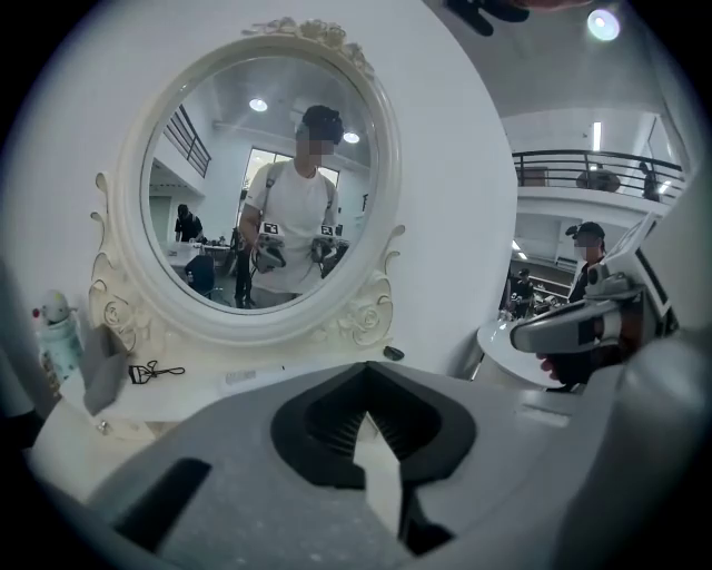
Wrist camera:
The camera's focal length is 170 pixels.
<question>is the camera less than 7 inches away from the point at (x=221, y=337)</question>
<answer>No</answer>
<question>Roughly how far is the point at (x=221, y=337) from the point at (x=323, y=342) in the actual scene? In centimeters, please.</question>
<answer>19.9</answer>
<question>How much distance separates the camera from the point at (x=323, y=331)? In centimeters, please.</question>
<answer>34.6</answer>
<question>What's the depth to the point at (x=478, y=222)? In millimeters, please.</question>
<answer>665</answer>
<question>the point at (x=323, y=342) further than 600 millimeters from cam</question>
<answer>No</answer>
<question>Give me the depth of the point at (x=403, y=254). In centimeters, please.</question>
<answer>44.4</answer>
